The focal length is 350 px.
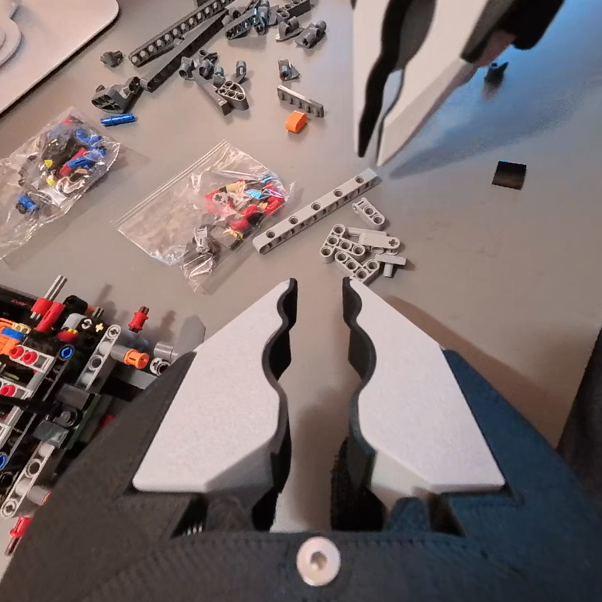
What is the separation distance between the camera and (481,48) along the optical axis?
0.491 feet

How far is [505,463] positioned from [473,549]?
0.069 ft

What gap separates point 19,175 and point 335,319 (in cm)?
24.3

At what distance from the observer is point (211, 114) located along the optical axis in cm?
27.0

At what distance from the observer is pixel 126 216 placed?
0.232 m

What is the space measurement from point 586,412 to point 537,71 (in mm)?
230

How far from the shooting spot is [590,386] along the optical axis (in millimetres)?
156

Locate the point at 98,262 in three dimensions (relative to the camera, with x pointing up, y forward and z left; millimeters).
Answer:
(22, 228, 125)

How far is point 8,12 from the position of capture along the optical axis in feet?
1.156

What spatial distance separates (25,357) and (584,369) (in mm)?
260

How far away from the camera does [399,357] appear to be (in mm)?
90

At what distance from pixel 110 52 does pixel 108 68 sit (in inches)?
0.48

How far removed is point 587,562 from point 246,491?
0.057 metres

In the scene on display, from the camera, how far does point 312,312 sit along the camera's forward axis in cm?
19.2

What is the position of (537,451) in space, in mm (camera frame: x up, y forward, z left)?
(-30, 64, -46)

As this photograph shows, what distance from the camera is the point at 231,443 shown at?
6.9 cm

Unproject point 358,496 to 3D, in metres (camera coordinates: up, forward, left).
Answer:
(-0.088, 0.150, -0.026)

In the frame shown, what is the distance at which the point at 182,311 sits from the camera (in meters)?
0.205
